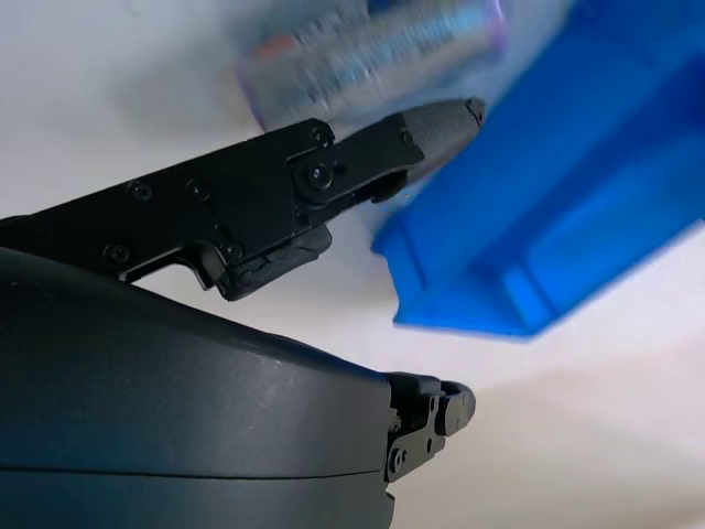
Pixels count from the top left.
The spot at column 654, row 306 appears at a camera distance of 0.520 metres.
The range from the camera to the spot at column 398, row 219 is 0.309 metres.
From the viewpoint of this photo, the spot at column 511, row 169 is 0.247 metres away.
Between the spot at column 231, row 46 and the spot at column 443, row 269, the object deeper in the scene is the spot at column 443, row 269.
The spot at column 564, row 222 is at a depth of 0.360 metres.
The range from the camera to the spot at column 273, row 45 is 0.183 metres.
